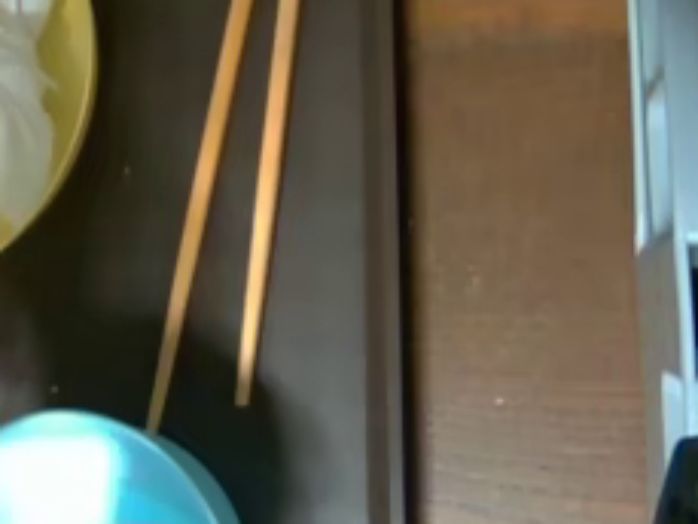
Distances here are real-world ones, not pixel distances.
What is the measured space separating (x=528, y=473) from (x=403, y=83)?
13.5 cm

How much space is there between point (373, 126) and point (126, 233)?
10.2 cm

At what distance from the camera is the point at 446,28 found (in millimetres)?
349

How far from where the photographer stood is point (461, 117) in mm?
347

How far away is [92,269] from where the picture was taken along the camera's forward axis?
37.5 cm

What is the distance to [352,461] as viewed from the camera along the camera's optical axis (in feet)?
1.15

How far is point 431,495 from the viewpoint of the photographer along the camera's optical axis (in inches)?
13.62

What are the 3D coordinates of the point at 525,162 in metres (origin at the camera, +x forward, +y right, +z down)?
(0.342, 0.057, -0.033)

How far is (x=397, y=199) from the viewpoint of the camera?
1.149 feet

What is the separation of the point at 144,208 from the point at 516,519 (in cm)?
16.6

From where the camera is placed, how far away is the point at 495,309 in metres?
0.34

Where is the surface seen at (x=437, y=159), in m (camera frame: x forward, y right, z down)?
(0.348, 0.029, -0.035)

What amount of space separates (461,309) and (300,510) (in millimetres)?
89

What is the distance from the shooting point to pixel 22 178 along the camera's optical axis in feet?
1.19

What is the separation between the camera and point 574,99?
1.113 ft

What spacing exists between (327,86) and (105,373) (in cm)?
13.6

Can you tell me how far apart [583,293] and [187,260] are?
135 millimetres

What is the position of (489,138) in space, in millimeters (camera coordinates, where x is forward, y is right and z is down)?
(345, 45, -42)
